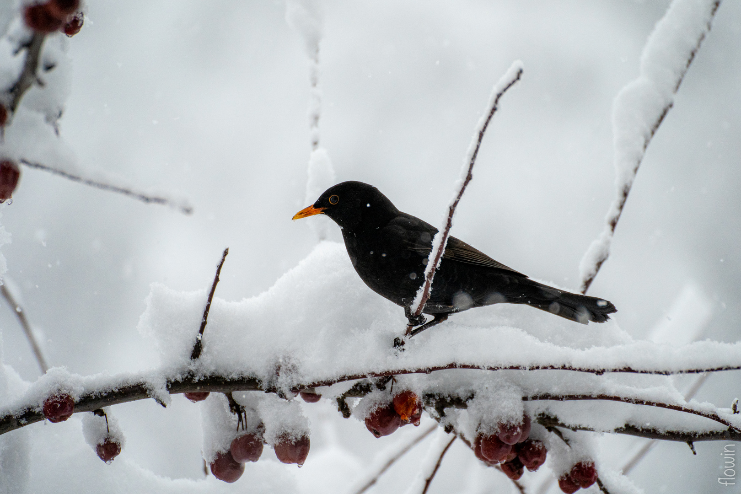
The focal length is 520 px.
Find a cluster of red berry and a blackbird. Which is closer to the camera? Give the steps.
Cluster of red berry: at (254, 448), depth ≈ 31.7 cm
Blackbird: at (458, 272), depth ≈ 41.5 cm
Depths: 31.7 < 41.5
Answer: cluster of red berry
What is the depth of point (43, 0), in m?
0.175
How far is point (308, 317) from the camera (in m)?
0.328
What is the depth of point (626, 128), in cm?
35.1
